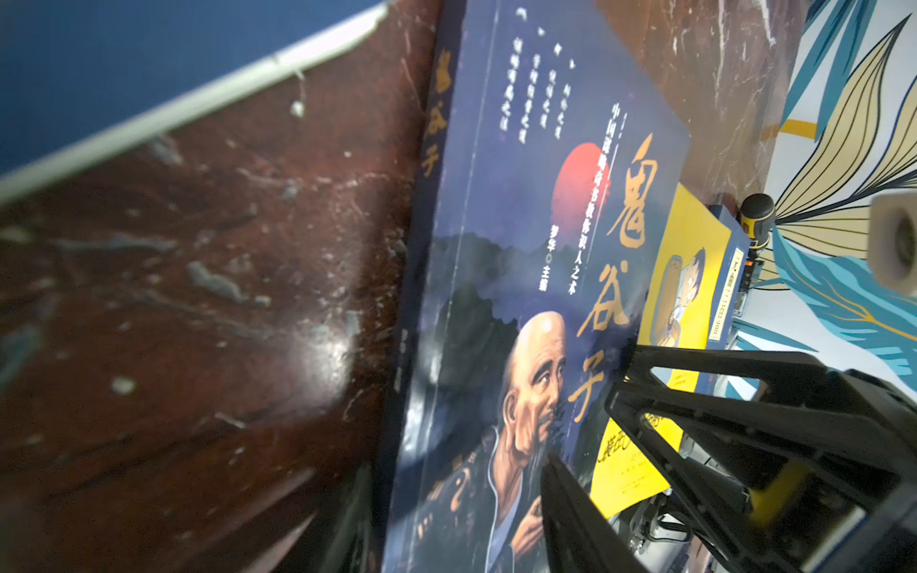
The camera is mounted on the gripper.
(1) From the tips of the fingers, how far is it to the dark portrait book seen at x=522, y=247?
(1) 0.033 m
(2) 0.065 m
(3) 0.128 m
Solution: 2
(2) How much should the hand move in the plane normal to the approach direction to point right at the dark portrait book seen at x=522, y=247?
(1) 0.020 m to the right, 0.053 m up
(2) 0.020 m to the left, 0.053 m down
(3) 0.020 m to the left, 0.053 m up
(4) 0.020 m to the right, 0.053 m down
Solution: 1
